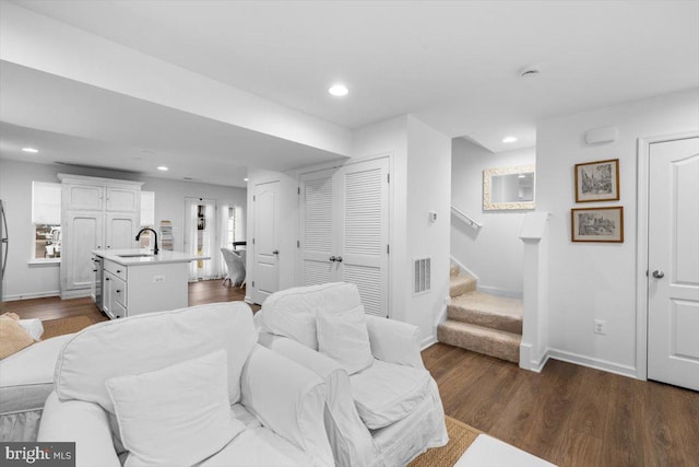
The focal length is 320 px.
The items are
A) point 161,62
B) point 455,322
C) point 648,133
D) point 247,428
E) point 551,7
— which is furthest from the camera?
point 455,322

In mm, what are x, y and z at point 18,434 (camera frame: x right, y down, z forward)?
(-1252, 759, 1198)

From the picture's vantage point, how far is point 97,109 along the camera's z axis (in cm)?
232

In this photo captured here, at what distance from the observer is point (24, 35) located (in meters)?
1.75

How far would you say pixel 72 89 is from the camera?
2.00 m

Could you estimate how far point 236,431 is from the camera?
4.17ft

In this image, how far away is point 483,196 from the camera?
4855 mm

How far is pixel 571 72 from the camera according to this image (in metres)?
2.38

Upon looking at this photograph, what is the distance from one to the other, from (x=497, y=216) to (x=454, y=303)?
164 centimetres

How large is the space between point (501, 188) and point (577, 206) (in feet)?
5.26

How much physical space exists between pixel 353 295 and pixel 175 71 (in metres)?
2.08

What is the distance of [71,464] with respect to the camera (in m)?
0.92

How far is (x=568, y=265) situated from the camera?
3.19m

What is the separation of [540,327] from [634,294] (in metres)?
0.83

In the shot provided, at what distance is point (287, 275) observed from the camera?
4594 mm

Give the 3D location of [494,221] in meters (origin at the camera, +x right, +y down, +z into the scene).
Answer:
(2.16, -0.18, 4.73)

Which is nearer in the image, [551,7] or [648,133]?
[551,7]

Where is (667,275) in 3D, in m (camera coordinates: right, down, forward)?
(2.70, 0.35, 2.69)

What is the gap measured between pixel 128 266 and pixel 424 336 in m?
3.31

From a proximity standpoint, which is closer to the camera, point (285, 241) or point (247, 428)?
point (247, 428)

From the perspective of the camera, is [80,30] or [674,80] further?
[674,80]

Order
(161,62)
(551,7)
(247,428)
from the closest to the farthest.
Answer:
(247,428) → (551,7) → (161,62)

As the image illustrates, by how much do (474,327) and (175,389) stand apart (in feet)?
10.5
